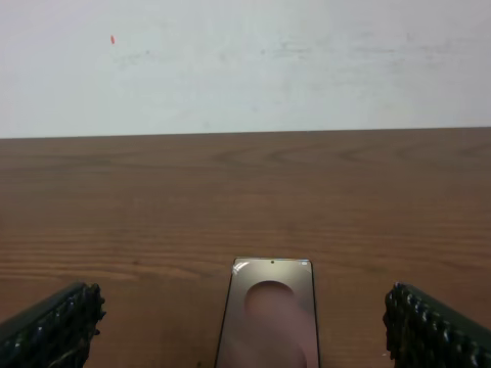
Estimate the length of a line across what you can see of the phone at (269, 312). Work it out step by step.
Physical size ≈ 7.7 cm
Edge pixels: (224, 312), (315, 312)
Size in pixels = 315 - 224 = 91 px
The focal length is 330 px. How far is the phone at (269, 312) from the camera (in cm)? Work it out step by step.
Distance from the camera = focal length × physical size / size in pixels = 330 × 7.7 / 91 = 27.9 cm
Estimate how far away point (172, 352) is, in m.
0.253
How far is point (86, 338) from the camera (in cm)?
9.1
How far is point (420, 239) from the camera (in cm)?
35.2
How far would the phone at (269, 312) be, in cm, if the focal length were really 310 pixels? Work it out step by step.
Distance from the camera = focal length × physical size / size in pixels = 310 × 7.7 / 91 = 26.2 cm
